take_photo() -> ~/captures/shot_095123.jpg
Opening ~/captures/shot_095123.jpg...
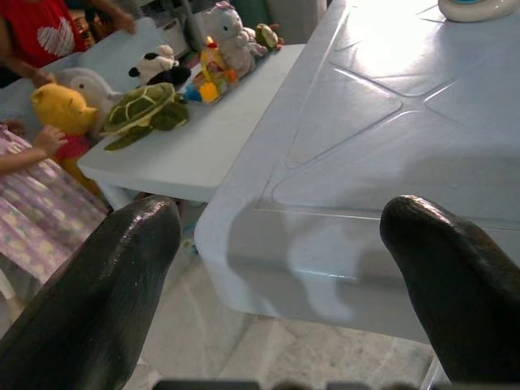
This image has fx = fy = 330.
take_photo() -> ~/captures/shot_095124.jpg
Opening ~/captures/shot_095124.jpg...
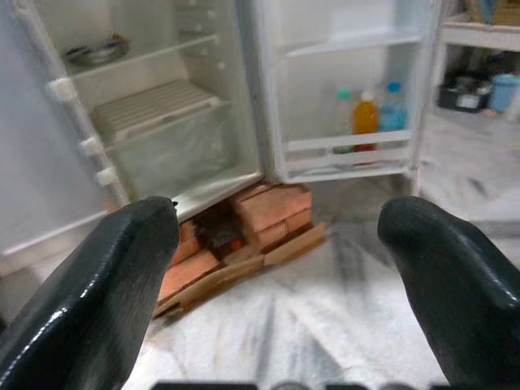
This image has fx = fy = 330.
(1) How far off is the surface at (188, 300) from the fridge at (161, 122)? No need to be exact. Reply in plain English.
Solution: It comes to 20 inches.
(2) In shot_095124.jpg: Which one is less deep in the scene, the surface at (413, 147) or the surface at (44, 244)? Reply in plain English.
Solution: Pretty sure it's the surface at (413, 147).
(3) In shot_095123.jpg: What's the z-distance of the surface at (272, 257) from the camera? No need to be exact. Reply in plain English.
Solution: That's 6 inches.
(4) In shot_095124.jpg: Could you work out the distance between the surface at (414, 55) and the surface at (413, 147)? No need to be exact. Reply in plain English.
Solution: Around 9 inches.
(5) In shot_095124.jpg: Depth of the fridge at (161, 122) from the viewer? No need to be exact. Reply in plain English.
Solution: Roughly 34 inches from the viewpoint.
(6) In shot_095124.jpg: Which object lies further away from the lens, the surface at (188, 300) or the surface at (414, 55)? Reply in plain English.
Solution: The surface at (188, 300) sits farther back.
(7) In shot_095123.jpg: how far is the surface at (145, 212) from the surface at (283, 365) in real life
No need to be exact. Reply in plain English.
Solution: They're about 34 inches apart.
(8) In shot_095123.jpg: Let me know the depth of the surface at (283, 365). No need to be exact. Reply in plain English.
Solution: Somewhere near 33 inches.
